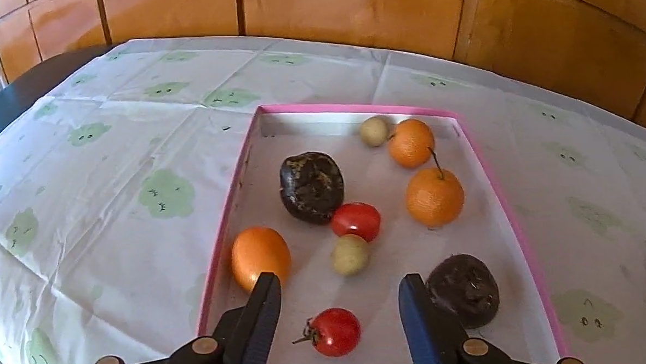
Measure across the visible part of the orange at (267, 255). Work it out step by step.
Real span: about 3.3 cm
Edges: (231, 263), (289, 251)
Span in the image = sqrt((289 - 231)^2 + (263 - 251)^2) = 59 px
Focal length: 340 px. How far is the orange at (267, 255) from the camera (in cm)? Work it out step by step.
Depth = focal length * real span / span in the image = 340 * 3.3 / 59 = 19.0 cm
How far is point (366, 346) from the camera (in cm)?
17.0
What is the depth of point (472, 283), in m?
0.170
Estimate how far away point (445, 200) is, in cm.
21.4
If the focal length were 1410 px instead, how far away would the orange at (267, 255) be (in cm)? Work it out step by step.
Depth = focal length * real span / span in the image = 1410 * 3.3 / 59 = 78.9 cm
